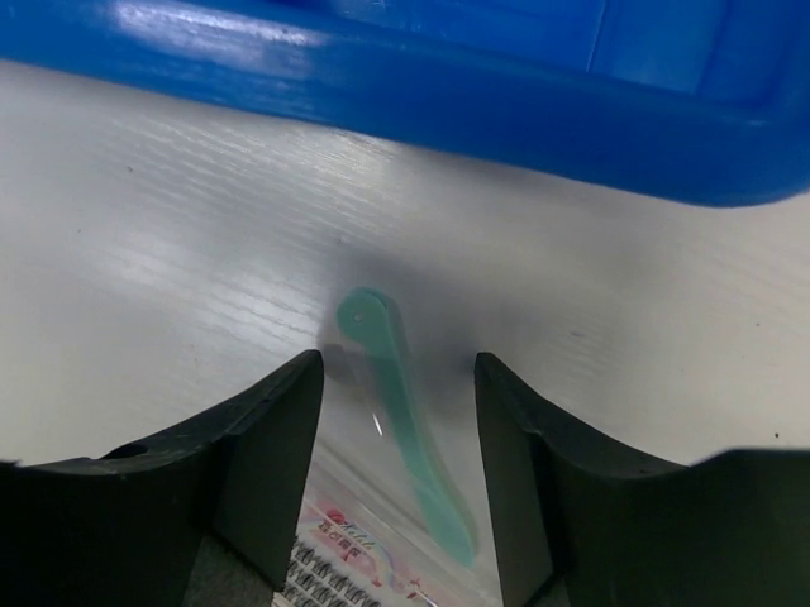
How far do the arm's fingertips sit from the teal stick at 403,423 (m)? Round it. 0.02m
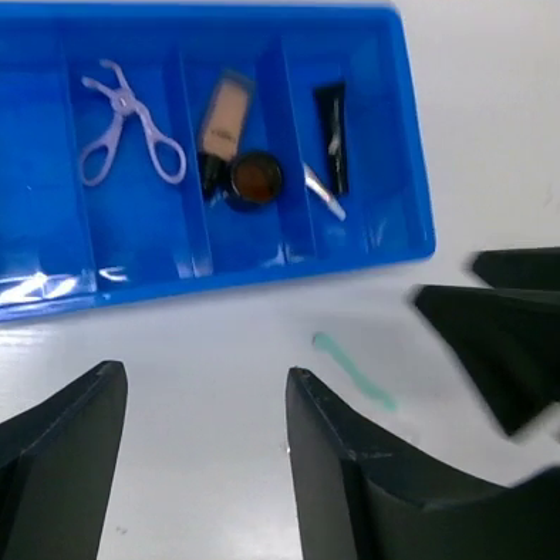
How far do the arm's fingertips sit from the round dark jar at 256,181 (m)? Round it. 0.32m
